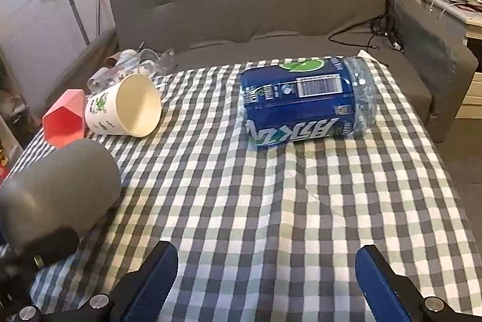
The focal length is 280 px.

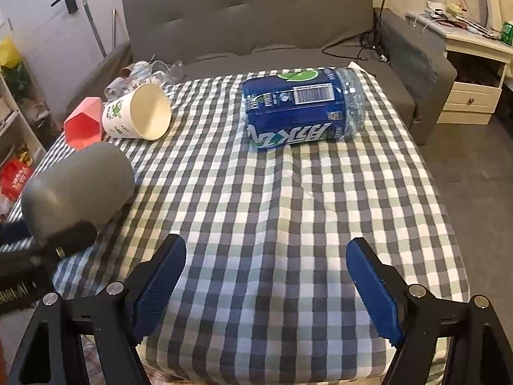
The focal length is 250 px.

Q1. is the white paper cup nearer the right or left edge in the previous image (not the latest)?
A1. Left

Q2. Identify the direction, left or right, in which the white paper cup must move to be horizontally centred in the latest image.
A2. Right

